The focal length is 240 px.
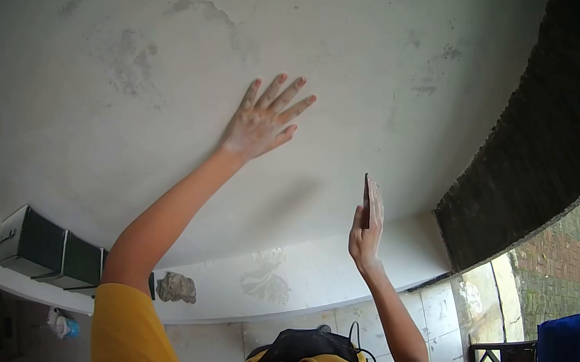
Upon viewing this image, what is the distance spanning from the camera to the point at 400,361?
32.3 centimetres

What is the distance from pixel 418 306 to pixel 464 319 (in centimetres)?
43.1

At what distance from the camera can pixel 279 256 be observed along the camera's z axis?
1005 mm

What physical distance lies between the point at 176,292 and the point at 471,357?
1.940m

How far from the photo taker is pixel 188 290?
916mm

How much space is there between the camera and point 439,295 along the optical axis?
125.8cm

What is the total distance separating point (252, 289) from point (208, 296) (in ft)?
0.670

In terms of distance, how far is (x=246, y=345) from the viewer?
1.233 metres

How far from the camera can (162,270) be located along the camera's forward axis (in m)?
0.989

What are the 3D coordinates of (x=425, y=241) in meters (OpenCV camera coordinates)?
(0.679, 0.284, 1.036)

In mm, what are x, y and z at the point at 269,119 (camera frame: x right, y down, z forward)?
(-33, -103, 391)

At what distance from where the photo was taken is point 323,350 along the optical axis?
1.252ft

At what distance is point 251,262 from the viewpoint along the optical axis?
0.978 metres

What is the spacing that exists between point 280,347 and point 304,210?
0.466 meters

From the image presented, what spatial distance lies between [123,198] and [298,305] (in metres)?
0.742

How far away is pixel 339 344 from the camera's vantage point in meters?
0.393

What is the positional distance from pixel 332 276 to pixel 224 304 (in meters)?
0.473

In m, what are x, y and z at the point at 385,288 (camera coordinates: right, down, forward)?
(0.186, 0.201, 0.401)
